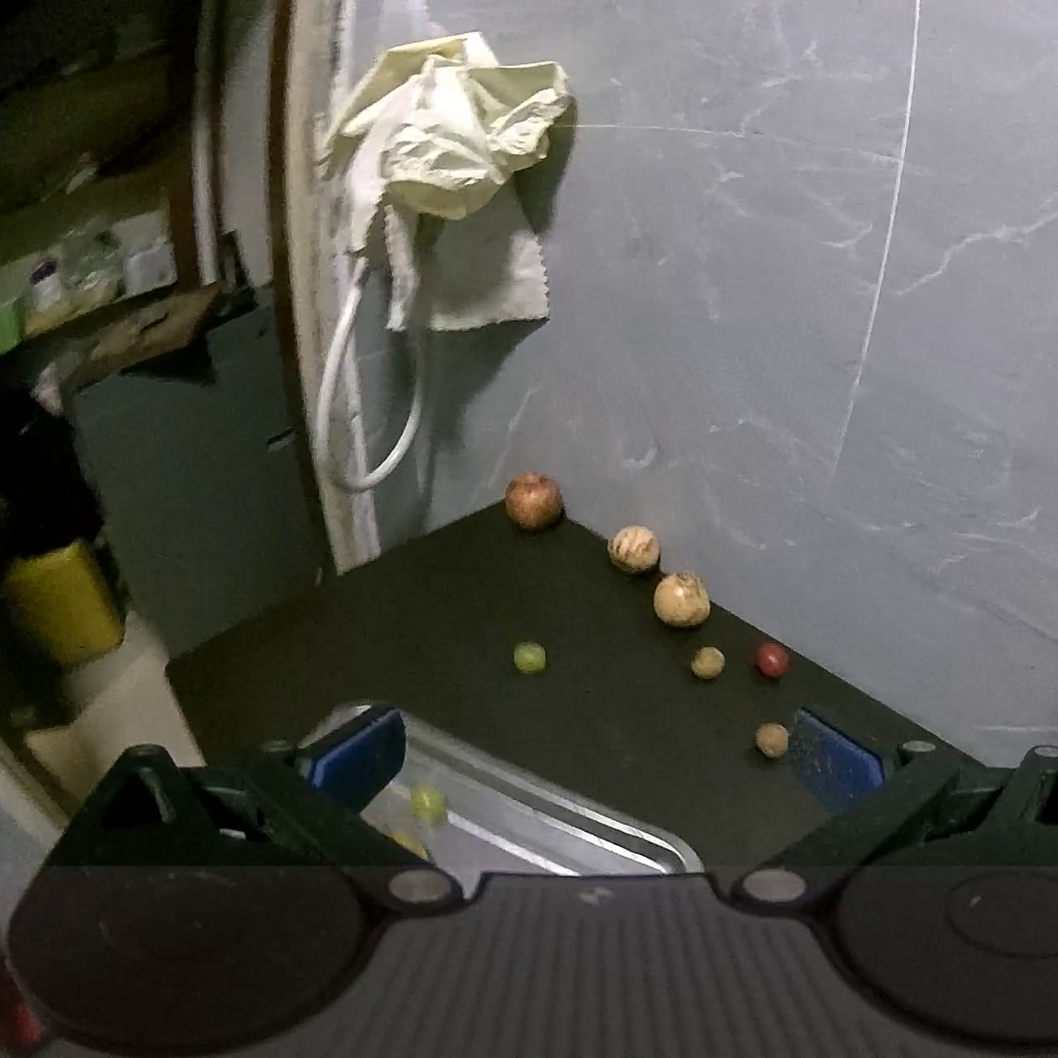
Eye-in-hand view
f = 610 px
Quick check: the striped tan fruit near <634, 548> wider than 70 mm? no
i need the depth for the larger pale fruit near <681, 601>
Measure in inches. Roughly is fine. 22 in
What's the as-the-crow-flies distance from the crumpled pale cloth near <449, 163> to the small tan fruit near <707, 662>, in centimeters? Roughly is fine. 49 cm
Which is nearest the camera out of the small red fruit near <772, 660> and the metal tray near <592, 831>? the metal tray
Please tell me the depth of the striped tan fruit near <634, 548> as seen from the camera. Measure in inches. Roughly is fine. 24 in
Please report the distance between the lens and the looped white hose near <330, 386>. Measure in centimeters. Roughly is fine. 61 cm
